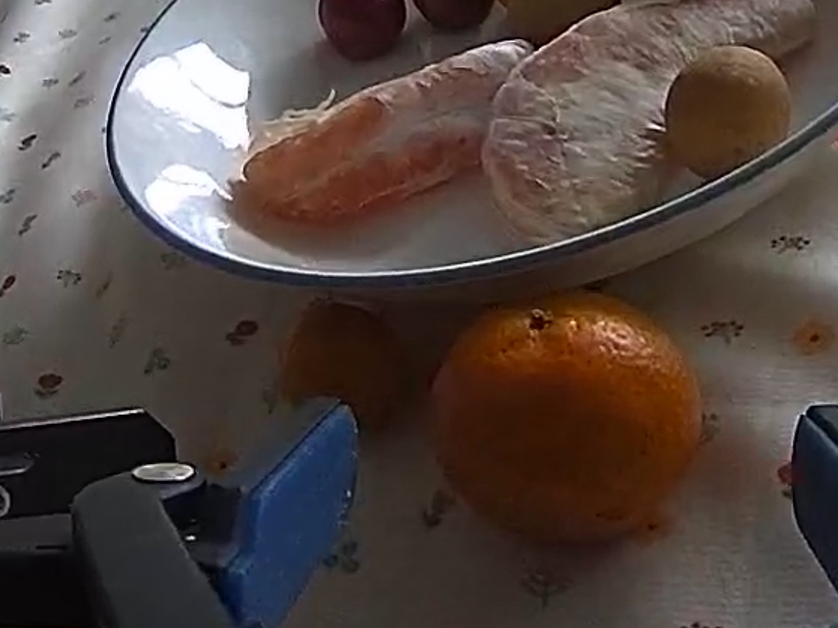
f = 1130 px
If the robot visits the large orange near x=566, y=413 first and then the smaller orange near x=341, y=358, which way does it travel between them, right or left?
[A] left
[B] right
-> A
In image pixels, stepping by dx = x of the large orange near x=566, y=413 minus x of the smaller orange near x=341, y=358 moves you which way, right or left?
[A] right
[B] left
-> A
